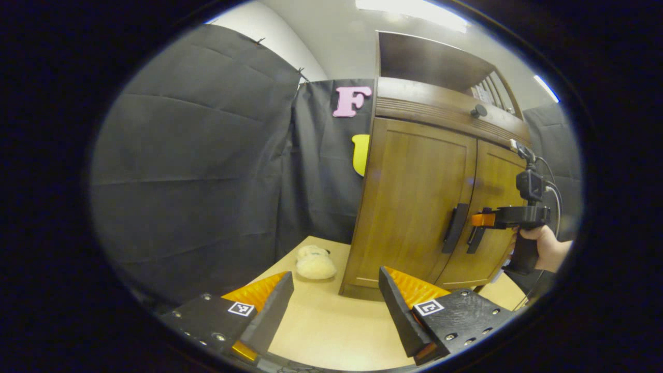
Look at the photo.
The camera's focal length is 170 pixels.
Do you think the spot at pixel <261, 286> or the spot at pixel <235, 299> is closer to the camera?
Answer:
The spot at pixel <235, 299> is closer.
Do you think the spot at pixel <389, 292> or the spot at pixel <286, 274> is closer to the camera?
Answer:
The spot at pixel <389, 292> is closer.
Can you estimate how far the spot at pixel <389, 292> is from the spot at pixel <401, 280>?
Answer:
Around 0.6 in.
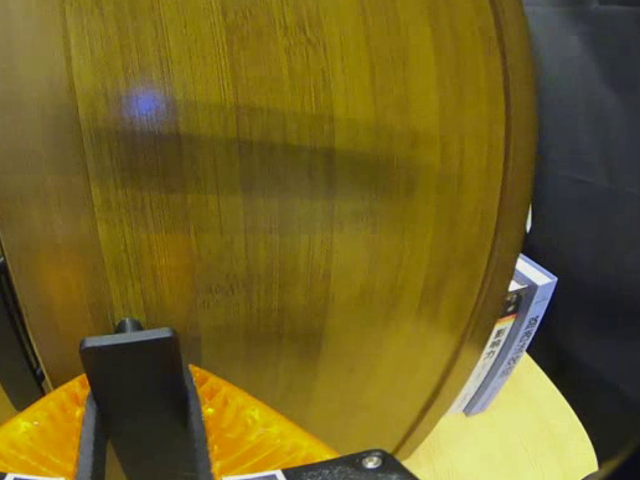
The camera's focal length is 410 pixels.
Do you think the spot at pixel <213, 122> or the spot at pixel <393, 160> is closer to the camera?
Answer:
The spot at pixel <213, 122> is closer.
Do you think the spot at pixel <112, 345> or the spot at pixel <205, 460> is closer to the camera?
Answer:
The spot at pixel <205, 460> is closer.
Can you estimate how far the spot at pixel <205, 460> is from the spot at pixel <112, 345>?
Answer:
Around 2.2 in.
